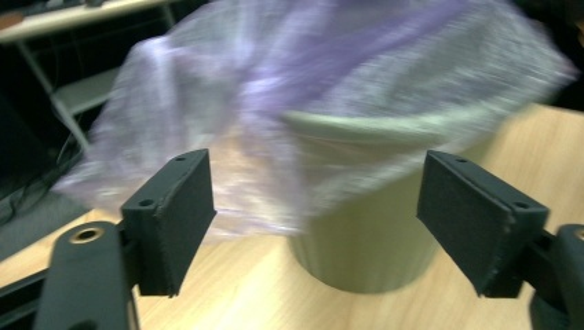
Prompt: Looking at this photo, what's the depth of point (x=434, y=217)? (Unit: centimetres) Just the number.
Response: 9.9

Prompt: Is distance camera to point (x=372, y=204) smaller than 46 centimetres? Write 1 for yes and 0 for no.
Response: 1

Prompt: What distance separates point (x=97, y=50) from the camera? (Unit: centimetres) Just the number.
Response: 168.5

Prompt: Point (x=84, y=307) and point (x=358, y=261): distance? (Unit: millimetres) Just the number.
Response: 221

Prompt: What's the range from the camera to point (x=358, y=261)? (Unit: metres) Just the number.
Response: 0.240

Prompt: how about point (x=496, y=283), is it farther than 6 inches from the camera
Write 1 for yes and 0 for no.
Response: 0

